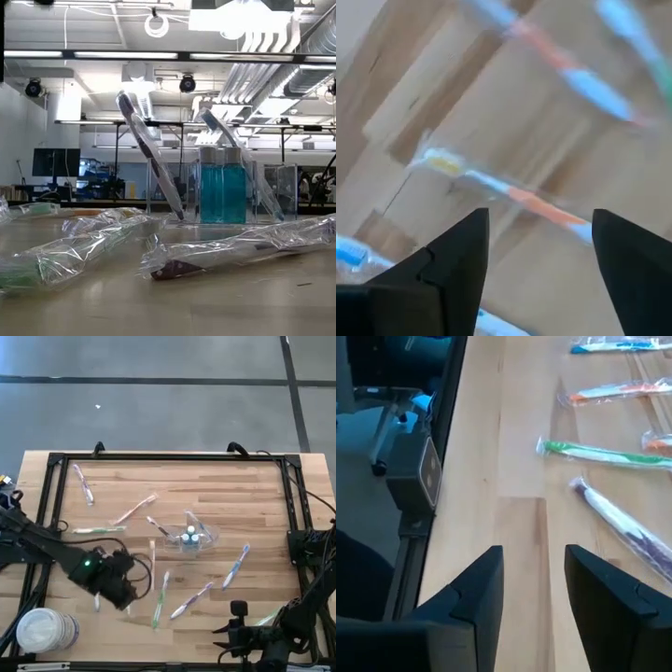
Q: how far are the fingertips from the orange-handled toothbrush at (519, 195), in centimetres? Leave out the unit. 12.6
